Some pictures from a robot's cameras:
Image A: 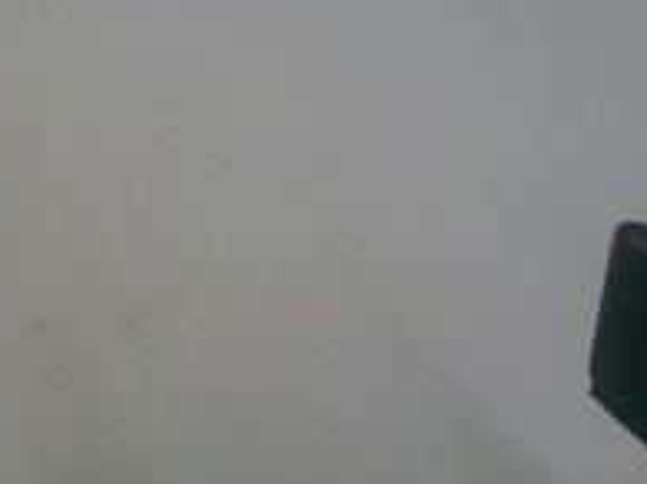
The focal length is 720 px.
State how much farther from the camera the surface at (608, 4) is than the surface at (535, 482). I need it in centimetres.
18.7

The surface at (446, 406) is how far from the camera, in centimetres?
19.8

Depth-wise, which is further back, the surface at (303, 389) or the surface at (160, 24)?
surface at (160, 24)

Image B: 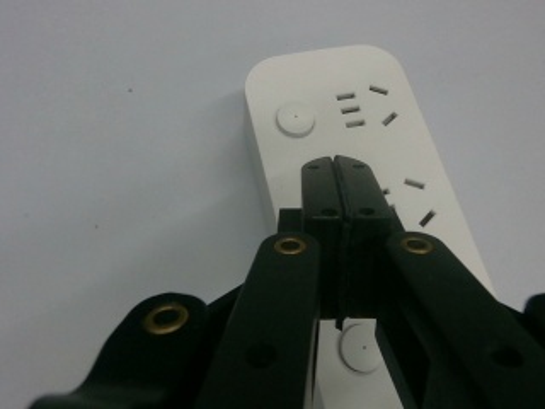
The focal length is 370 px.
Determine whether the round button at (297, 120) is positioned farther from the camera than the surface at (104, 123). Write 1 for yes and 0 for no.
0

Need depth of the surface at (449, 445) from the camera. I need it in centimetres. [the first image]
19.0

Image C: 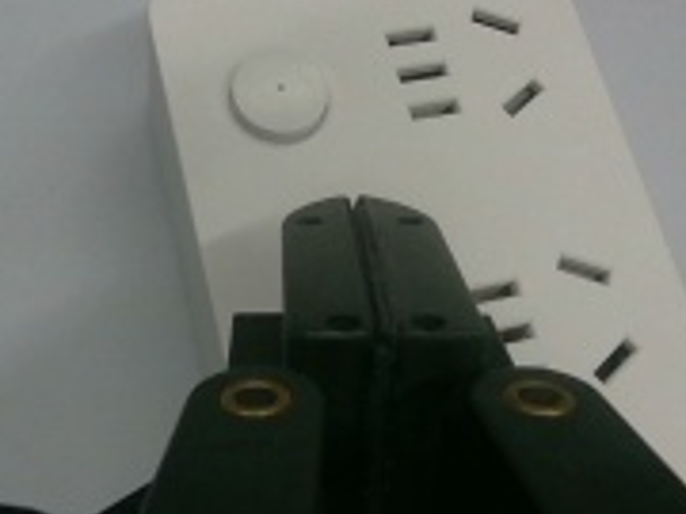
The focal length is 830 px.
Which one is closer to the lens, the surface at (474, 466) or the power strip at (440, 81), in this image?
surface at (474, 466)

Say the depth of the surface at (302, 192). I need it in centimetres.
12.0

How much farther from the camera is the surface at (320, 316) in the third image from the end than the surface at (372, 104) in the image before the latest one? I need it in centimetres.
6.6

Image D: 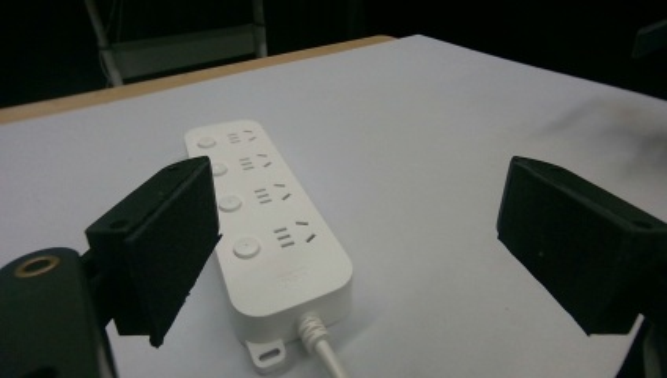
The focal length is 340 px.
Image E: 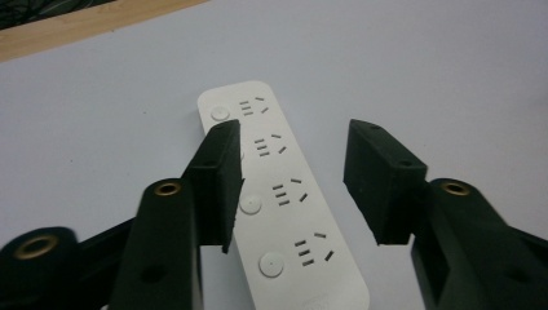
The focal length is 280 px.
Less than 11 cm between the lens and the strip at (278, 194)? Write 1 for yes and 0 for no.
0

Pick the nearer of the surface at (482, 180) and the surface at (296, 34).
surface at (482, 180)

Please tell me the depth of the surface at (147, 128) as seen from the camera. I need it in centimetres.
25.8

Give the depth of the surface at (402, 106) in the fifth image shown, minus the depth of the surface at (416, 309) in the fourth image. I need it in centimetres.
9.3

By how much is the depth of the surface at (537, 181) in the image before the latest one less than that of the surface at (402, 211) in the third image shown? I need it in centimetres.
2.1

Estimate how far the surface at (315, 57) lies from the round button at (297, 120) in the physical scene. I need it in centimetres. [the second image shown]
3.3

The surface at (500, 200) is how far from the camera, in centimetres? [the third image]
12.4

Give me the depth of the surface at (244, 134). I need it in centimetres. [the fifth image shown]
22.3

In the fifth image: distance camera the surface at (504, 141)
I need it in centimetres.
27.2

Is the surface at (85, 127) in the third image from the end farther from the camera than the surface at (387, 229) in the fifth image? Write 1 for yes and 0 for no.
1

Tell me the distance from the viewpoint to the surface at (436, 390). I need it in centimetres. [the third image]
7.9

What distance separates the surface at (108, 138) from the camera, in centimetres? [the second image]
17.0

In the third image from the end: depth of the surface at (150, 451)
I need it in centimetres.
13.0

